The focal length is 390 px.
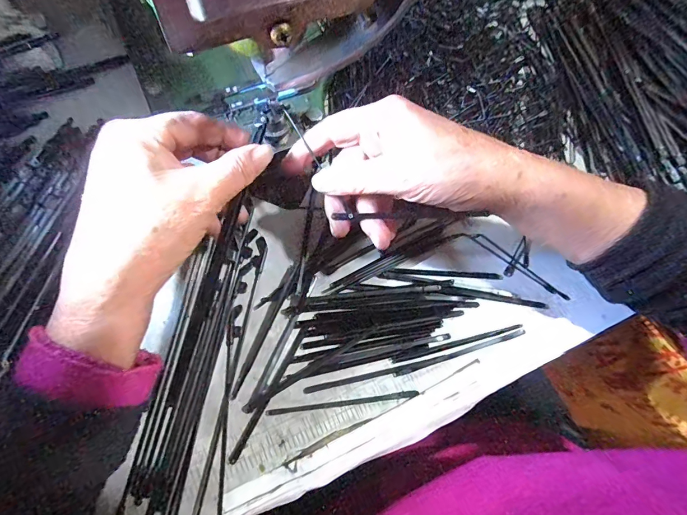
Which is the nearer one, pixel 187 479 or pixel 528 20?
pixel 187 479

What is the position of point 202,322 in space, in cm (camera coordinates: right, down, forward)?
(-9.7, 4.4, 26.3)

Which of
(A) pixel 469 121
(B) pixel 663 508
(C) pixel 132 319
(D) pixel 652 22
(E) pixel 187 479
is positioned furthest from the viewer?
(D) pixel 652 22

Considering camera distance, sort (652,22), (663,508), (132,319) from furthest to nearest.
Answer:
1. (652,22)
2. (663,508)
3. (132,319)

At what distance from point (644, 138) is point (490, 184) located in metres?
0.209

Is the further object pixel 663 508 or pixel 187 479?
pixel 187 479

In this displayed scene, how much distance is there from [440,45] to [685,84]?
224 mm

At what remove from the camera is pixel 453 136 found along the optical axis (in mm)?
211

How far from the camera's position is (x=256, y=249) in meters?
0.283

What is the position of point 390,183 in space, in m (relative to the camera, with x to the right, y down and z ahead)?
(0.027, -0.043, 0.226)

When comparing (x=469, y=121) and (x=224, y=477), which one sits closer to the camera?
(x=224, y=477)

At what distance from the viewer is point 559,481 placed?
0.236 metres

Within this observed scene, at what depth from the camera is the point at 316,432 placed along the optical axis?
0.820ft

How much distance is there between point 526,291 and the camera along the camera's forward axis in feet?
0.960

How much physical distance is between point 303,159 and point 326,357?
13.4 cm

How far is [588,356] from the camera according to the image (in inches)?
22.56

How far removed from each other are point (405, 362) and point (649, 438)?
0.543 m

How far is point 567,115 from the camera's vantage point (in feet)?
1.112

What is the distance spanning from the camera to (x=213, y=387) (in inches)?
9.94

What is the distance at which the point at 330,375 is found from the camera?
0.261 meters

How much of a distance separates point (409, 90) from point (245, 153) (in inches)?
6.71

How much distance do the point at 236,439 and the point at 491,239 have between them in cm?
23.3

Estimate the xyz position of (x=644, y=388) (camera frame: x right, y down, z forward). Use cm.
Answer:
(41.3, 18.0, 52.9)
